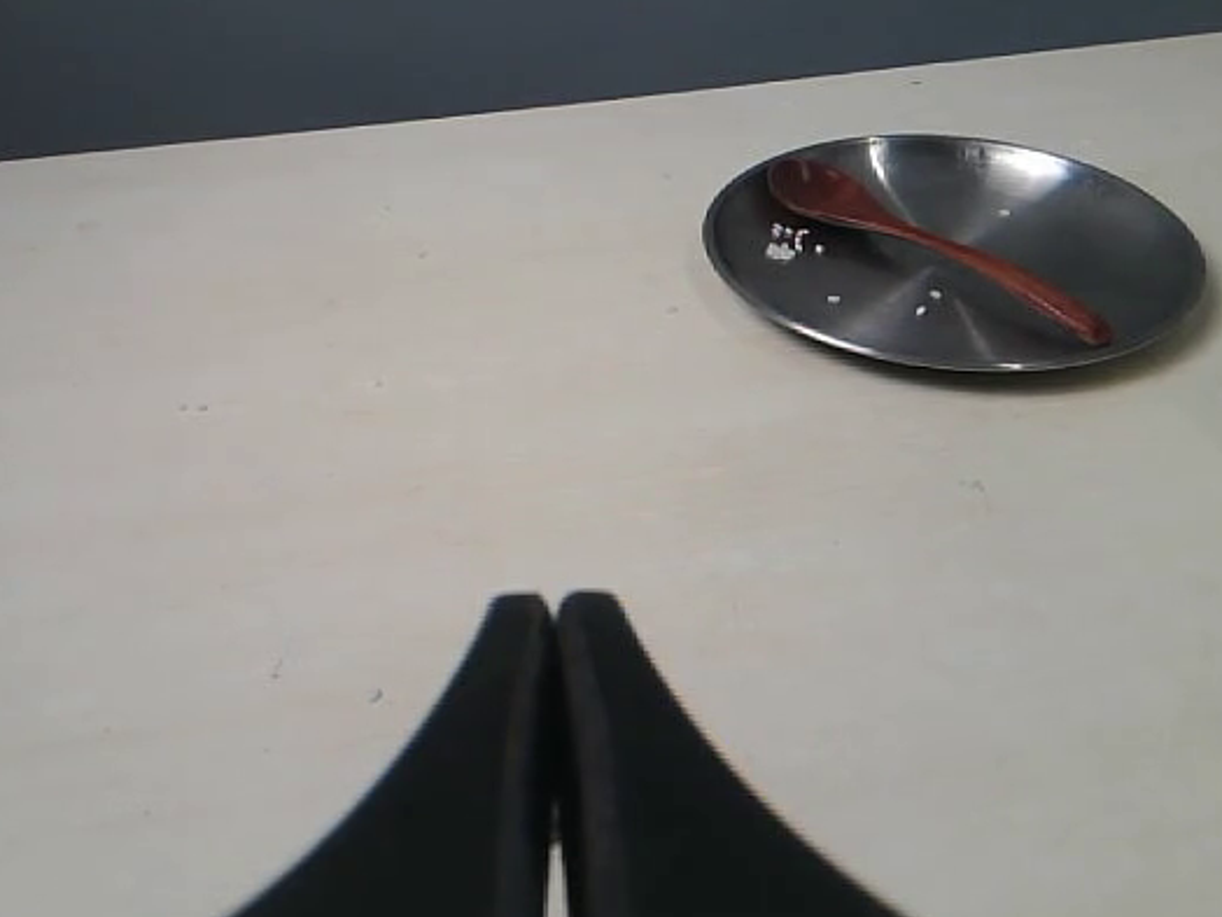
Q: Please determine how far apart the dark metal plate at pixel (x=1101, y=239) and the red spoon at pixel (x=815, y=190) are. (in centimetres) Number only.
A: 12.1
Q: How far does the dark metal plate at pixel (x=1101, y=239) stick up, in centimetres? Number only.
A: 1.8
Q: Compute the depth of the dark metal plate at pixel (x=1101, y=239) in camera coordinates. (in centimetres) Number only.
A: 48.8
